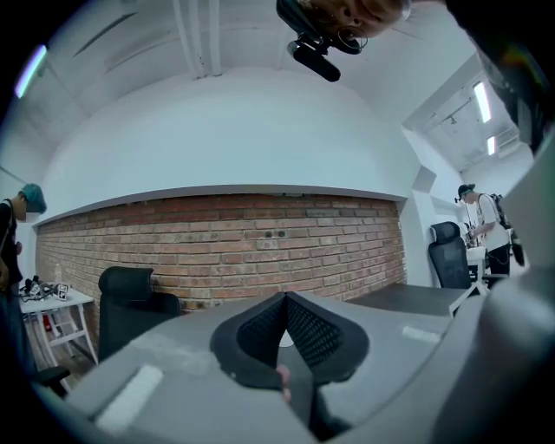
pixel (362,212) observed depth - 82.7 cm
pixel (259,124) observed depth - 67.4 cm
pixel (393,196) observed depth - 78.1 cm
pixel (169,313) observed depth - 41.6 cm
pixel (355,123) observed depth - 86.4 cm
pixel (236,128) observed depth - 64.2 cm
pixel (362,227) distance from viewpoint - 80.1 cm
